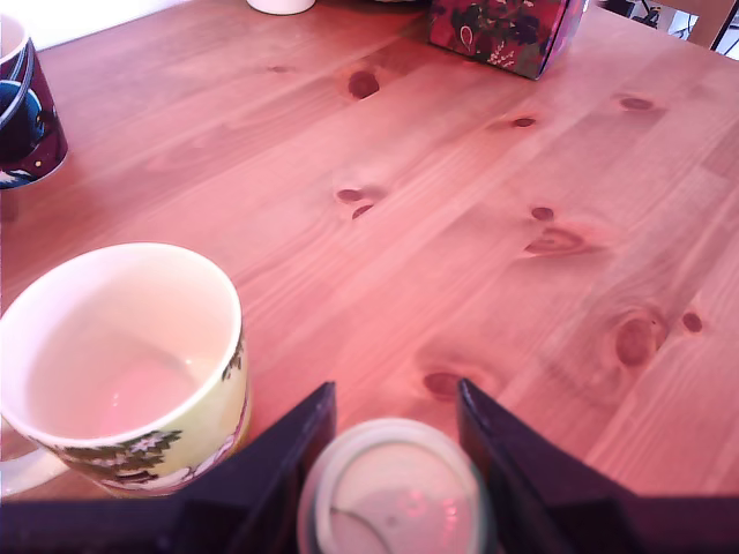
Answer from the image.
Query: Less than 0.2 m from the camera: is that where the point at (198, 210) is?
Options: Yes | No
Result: No
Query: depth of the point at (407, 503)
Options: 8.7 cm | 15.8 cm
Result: 8.7 cm
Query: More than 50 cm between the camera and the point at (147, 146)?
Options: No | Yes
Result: No
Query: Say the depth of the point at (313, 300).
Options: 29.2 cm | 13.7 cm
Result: 29.2 cm
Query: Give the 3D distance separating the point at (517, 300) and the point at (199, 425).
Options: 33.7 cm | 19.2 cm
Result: 19.2 cm
